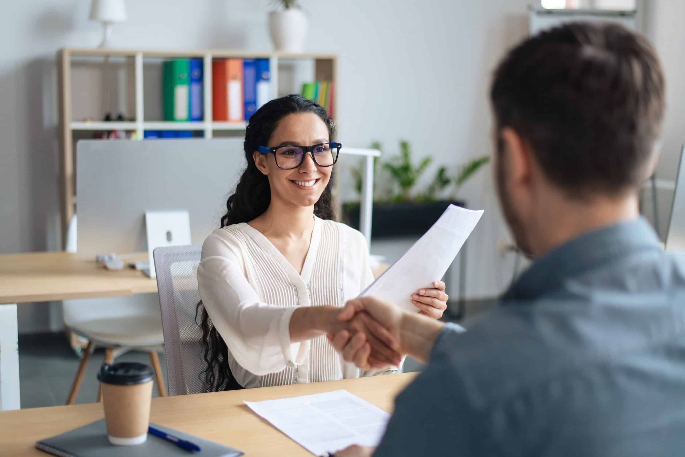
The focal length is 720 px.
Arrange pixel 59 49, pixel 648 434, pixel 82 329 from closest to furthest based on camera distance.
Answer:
1. pixel 648 434
2. pixel 82 329
3. pixel 59 49

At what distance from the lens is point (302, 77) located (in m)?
4.64

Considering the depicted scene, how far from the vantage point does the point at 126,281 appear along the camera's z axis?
247cm

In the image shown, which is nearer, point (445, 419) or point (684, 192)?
point (445, 419)

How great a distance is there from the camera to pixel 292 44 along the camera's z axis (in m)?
4.27

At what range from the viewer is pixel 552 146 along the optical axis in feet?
2.27

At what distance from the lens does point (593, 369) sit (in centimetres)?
63

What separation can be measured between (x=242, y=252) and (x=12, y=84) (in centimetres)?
305

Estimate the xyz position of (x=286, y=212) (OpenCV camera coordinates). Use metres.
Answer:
(-0.14, -0.04, 1.82)

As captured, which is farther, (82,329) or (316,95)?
(316,95)

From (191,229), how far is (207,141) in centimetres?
33

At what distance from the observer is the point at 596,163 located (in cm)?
69

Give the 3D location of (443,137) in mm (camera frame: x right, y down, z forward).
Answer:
(710, -639, 5035)

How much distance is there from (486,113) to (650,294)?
4581 millimetres

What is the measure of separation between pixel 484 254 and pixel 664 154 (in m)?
1.42

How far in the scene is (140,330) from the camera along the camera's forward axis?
2.82m

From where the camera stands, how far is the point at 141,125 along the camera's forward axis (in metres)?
4.07

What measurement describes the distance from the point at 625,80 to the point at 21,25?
13.5ft

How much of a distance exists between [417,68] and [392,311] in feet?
12.9

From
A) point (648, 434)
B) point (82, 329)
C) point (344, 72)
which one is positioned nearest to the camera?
point (648, 434)

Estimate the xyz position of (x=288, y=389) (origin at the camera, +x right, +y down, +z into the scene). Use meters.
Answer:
(-0.11, 0.32, 1.44)

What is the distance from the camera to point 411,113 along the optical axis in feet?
16.2
